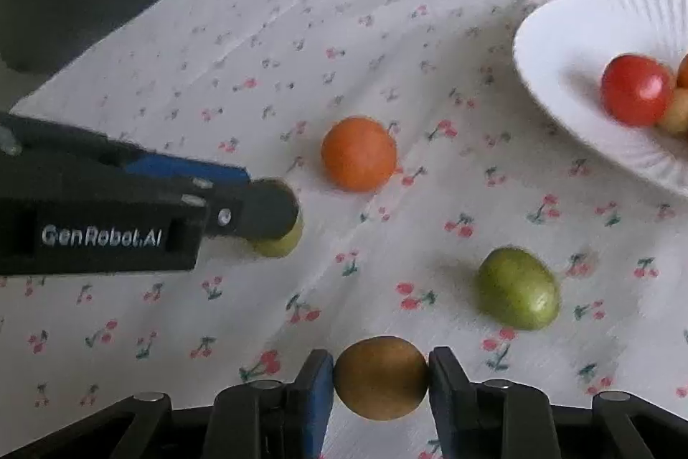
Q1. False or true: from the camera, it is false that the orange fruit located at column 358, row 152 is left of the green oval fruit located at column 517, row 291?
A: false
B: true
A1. A

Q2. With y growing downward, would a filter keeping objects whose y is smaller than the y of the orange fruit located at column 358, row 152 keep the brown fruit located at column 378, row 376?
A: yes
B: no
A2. B

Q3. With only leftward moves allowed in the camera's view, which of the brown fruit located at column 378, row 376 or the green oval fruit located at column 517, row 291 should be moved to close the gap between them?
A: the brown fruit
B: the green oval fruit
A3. B

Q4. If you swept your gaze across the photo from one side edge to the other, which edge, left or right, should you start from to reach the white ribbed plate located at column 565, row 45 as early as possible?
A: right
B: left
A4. A

